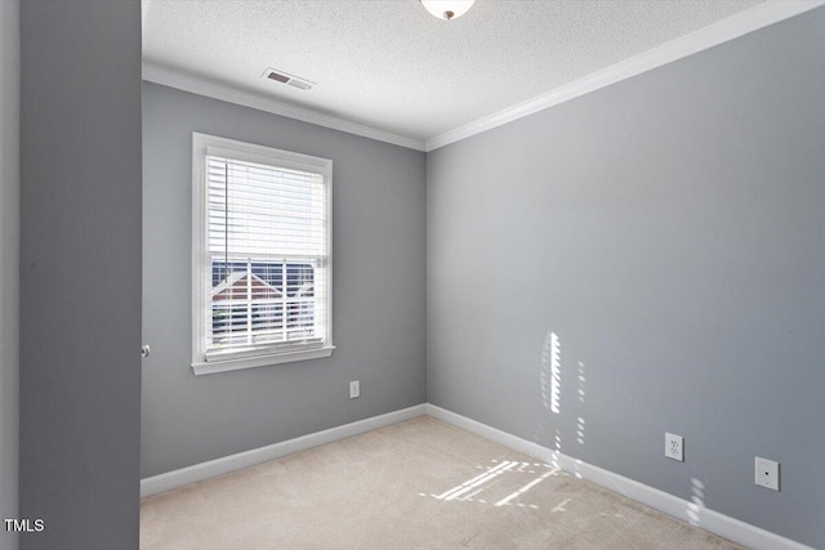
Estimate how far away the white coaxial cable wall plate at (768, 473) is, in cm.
194.5
